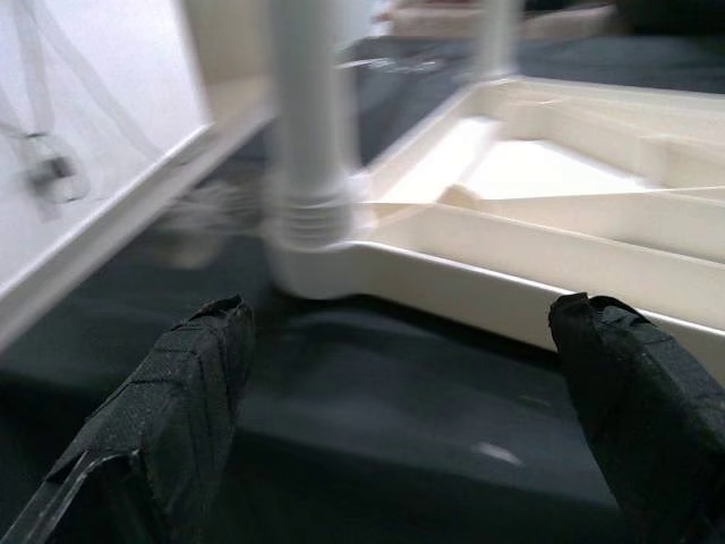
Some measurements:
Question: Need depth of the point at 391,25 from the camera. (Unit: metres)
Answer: 0.767 m

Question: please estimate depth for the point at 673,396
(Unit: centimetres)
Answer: 6.5 cm

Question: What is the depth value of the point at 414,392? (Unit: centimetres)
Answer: 17.1 cm

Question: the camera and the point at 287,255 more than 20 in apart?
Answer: nope

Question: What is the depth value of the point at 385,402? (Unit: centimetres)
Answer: 16.7 cm

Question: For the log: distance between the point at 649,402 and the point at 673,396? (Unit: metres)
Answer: 0.005 m

